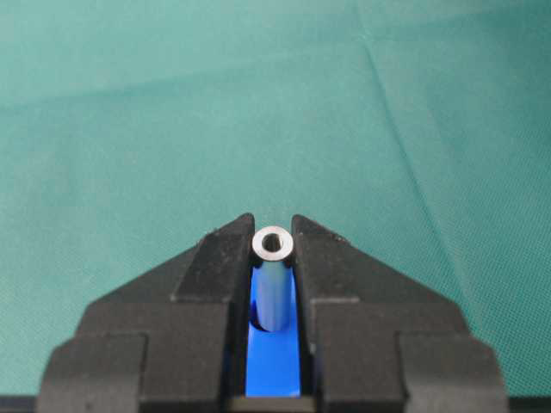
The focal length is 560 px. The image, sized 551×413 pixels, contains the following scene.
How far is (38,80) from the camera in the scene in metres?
0.321

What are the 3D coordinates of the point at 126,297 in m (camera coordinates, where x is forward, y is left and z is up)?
(0.097, 0.025, -0.014)

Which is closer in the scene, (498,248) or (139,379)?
(139,379)

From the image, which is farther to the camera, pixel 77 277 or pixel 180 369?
pixel 77 277

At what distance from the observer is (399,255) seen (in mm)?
253

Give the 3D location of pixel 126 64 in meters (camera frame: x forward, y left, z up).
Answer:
(0.322, 0.084, 0.087)

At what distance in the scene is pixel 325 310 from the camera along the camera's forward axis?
0.096m

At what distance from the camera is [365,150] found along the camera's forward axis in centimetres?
28.2

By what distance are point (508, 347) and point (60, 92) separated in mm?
263

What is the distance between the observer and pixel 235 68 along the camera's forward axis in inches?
12.40

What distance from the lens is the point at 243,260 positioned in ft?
0.410

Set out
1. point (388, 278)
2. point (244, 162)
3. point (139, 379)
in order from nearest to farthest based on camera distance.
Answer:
point (139, 379) < point (388, 278) < point (244, 162)

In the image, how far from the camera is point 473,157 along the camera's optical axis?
0.906ft

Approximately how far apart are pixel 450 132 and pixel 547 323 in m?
0.104

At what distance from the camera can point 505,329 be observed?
0.233 meters

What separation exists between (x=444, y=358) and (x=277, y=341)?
0.379ft

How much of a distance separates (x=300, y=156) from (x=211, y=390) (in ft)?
0.698
